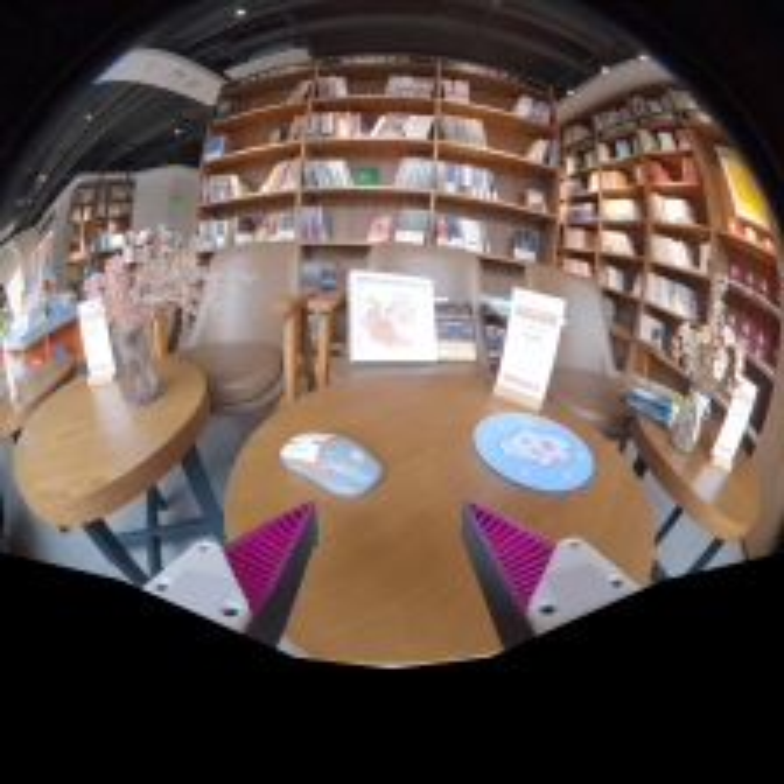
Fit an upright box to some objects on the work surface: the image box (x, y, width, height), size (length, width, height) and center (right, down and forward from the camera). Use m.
computer mouse: [280, 434, 102, 63]; [0.123, 0.049, 0.035]; [-0.075, 0.085, 0.353] m

